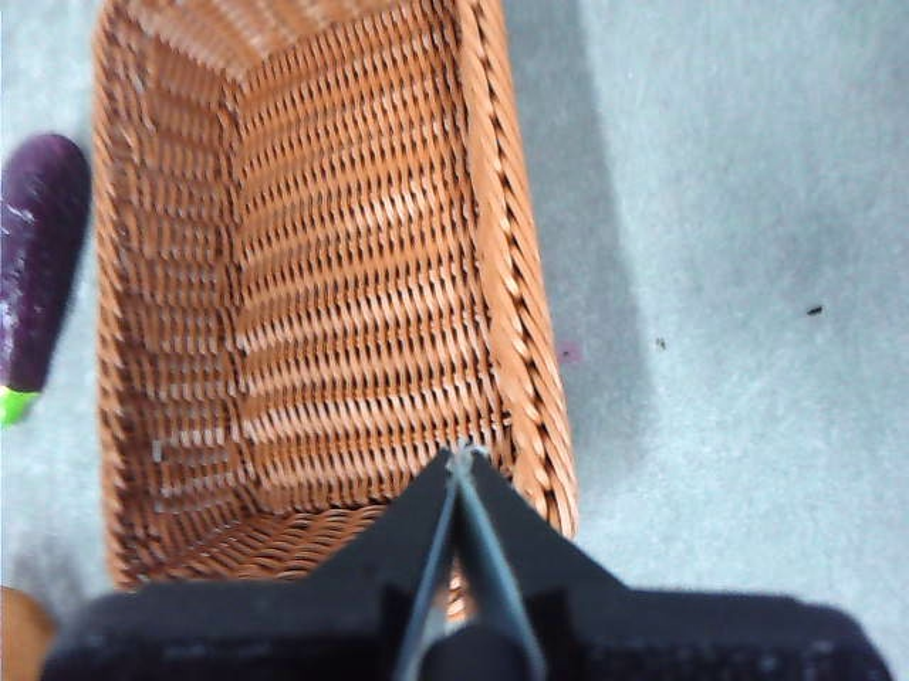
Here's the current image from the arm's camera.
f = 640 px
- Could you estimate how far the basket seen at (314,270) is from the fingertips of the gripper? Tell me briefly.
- It's 7.4 in.
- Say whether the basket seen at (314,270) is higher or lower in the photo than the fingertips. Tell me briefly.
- In the photo, the basket seen at (314,270) appears higher than the fingertips.
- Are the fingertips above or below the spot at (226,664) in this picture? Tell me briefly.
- In the picture, the fingertips are above the spot at (226,664).
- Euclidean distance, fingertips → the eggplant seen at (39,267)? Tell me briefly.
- Something like 13.0 in.
